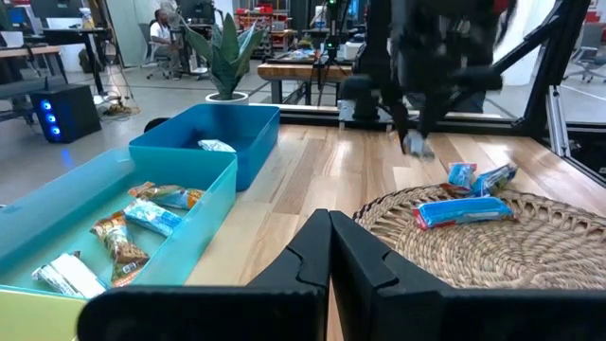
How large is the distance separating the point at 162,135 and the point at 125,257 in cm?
29.5

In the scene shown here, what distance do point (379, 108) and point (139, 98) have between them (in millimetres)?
4546

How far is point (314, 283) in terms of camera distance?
58 millimetres

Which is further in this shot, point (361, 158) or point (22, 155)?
point (22, 155)

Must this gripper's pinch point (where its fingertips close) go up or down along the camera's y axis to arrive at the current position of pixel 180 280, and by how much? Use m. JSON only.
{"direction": "down", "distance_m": 0.083}

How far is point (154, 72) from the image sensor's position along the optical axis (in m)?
5.410

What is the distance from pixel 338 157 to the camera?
579 mm

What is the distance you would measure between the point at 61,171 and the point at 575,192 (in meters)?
3.129

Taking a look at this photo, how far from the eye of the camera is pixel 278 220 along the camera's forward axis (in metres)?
0.393

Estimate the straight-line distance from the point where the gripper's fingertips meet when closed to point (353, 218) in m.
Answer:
0.290

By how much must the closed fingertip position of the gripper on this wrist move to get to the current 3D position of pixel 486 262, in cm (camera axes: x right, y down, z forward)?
(17.6, 7.3, 20.3)

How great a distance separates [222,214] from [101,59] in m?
4.983

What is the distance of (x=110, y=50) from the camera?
4.350 metres

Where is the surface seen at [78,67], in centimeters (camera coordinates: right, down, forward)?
(-306.9, -142.8, 409.2)

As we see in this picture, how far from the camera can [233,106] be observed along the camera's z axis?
661 millimetres

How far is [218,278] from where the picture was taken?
30.0 cm

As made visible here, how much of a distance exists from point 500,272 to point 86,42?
4.549 metres

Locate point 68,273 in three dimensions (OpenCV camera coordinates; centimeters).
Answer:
(-21.4, 9.0, 27.4)

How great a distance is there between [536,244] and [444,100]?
191mm

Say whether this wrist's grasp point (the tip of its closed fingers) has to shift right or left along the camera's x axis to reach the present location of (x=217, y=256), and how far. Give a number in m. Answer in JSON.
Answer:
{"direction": "left", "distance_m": 0.105}

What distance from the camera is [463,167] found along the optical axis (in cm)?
46.3

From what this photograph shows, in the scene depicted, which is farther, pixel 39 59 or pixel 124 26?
pixel 124 26

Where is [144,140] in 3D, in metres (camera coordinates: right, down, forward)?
(-0.257, -0.052, 0.486)

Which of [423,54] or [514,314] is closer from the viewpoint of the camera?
[514,314]

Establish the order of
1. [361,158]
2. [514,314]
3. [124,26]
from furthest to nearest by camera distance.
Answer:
1. [124,26]
2. [361,158]
3. [514,314]

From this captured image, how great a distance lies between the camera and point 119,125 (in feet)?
11.550

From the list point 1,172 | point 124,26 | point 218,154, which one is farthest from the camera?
point 124,26
